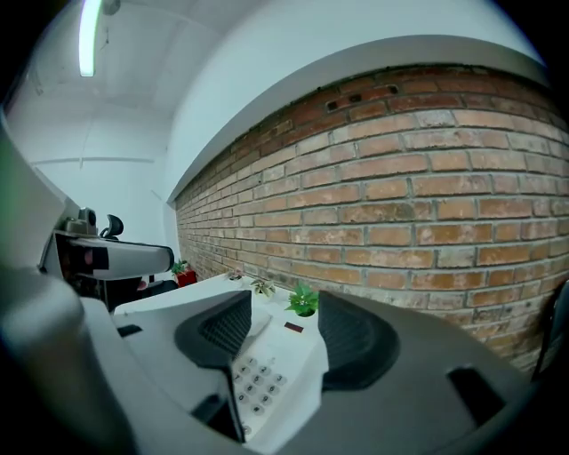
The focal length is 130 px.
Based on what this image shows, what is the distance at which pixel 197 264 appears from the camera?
1.136 meters

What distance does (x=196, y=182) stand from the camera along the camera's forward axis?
3.316 ft

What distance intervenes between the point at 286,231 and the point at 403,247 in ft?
1.129

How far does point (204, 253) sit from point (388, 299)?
1.173 metres

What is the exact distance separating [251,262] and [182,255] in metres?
1.595

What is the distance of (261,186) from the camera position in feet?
1.714

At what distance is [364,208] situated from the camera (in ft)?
1.012

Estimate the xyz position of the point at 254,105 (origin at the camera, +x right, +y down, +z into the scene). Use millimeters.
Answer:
(-97, -399, 356)

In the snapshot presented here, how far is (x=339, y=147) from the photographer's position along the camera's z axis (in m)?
0.330

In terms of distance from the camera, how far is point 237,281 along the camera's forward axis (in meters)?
0.489

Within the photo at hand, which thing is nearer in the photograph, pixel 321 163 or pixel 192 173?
pixel 321 163

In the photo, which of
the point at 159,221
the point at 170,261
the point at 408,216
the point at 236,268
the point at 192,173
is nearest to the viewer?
the point at 170,261

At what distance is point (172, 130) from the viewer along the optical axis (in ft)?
4.679

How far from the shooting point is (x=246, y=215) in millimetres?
596

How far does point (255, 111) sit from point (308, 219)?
1.385ft

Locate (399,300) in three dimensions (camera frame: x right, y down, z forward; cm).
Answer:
(30.1, 19.8, 25.5)

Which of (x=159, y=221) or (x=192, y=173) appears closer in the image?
(x=192, y=173)

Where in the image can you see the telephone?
(265,372)
